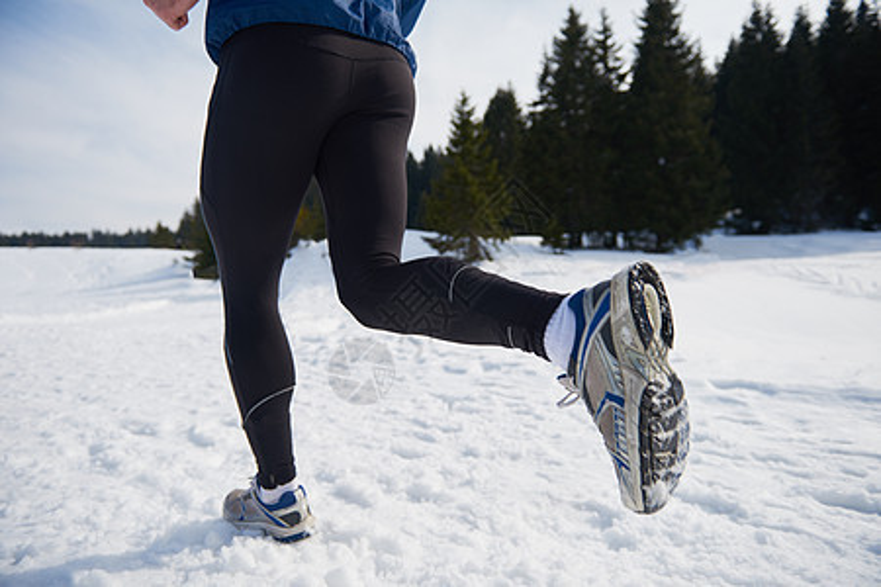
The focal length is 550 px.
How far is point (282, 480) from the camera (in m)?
1.00
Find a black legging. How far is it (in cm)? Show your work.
Position in the image: (367, 216)
Edge pixels: (273, 24), (292, 478)
Apparent size = sqrt((292 - 273)**2 + (478 - 24)**2) = 454 px
Physical size ~ 72.8 cm
Depth = focal length * physical size / apparent size = 550 * 72.8 / 454 = 88.2 cm
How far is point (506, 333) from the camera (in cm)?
78.9
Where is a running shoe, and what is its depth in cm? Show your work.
Position in the image: (631, 382)
Edge pixels: (613, 278), (652, 511)
Apparent size = sqrt((652 - 613)**2 + (511 - 278)**2) = 236 px
Physical size ~ 33.1 cm
Depth = focal length * physical size / apparent size = 550 * 33.1 / 236 = 77.1 cm
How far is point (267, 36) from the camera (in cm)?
83.2
